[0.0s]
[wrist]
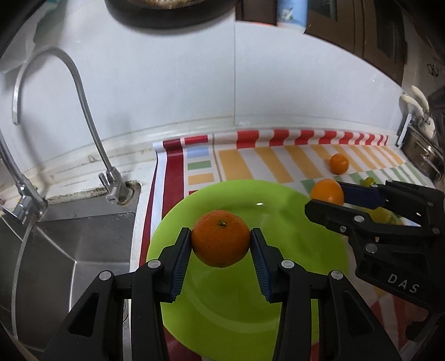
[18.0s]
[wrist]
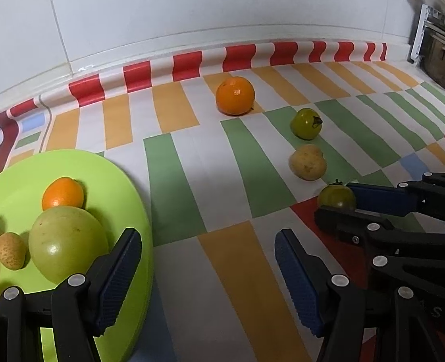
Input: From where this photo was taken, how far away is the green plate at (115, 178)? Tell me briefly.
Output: I'd say 167 mm.
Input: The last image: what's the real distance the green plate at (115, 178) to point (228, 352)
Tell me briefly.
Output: ~139 mm
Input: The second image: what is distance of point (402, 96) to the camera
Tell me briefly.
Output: It's about 295 mm away.
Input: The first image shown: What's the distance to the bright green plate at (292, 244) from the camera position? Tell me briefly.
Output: It's 178 mm away.
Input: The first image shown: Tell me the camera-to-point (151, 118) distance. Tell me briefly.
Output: 273 mm.
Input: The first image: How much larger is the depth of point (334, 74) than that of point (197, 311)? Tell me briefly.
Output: Depth difference is 123 mm.
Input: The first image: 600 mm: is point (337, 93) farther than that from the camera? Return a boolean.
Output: false
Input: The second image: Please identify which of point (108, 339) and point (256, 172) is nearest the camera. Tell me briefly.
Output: Point (108, 339) sits closer.
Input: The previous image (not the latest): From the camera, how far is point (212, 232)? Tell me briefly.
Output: About 100 mm.
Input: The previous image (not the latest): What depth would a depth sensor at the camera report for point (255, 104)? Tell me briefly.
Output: I'd estimate 292 mm.
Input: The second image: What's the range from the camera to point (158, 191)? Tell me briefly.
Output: Estimated at 182 mm.
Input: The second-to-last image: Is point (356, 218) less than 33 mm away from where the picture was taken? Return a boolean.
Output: false
